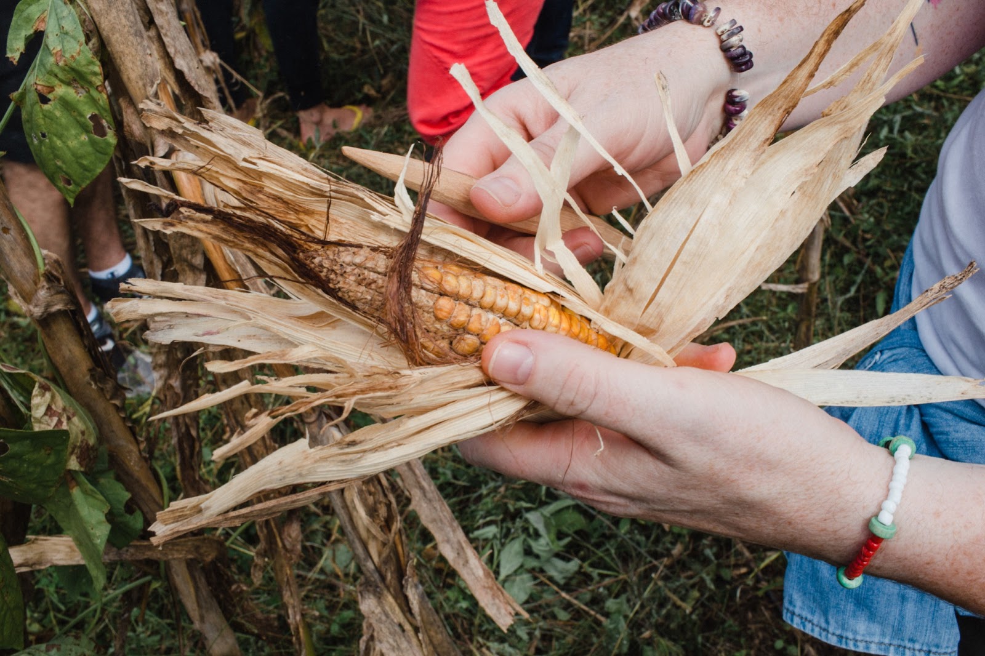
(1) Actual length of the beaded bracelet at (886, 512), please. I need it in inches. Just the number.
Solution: 2.6
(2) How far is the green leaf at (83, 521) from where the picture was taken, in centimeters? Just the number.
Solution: 33.8
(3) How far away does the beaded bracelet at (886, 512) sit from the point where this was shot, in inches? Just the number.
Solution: 12.8
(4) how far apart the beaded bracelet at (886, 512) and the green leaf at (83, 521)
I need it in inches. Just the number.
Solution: 13.3
